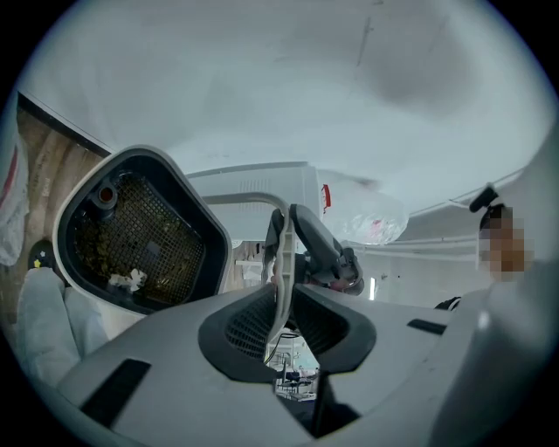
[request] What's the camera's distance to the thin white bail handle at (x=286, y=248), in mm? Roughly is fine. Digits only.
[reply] 122
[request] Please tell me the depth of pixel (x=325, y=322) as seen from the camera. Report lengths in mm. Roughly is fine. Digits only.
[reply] 70
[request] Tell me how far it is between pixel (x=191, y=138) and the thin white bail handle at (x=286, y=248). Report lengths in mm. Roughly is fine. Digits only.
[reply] 438
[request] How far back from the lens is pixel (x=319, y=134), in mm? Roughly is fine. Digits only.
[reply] 326
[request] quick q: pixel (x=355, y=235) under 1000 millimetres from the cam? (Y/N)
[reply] Y.
